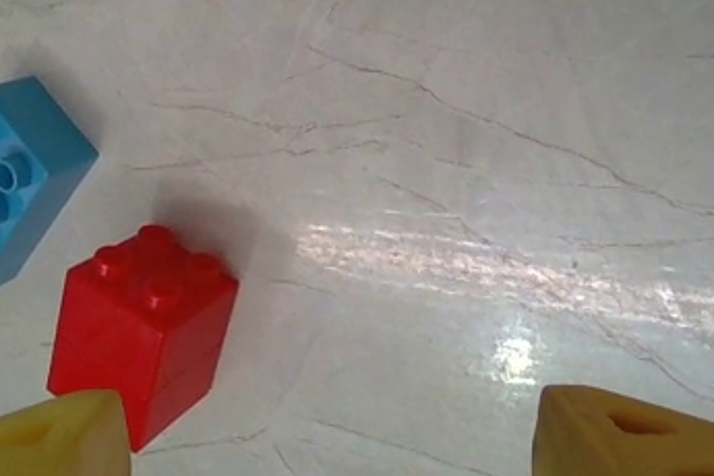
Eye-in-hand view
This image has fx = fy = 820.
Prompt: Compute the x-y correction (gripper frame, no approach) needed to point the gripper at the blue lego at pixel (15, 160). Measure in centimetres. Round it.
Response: left by 8 centimetres, down by 3 centimetres

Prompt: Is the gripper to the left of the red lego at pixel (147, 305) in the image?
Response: nope

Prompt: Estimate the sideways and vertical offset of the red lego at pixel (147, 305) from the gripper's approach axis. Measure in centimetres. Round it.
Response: left by 4 centimetres, down by 5 centimetres

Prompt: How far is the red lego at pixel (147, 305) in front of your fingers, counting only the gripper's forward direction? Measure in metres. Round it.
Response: 0.09 metres

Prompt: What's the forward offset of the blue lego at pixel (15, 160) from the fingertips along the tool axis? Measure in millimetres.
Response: 119 millimetres

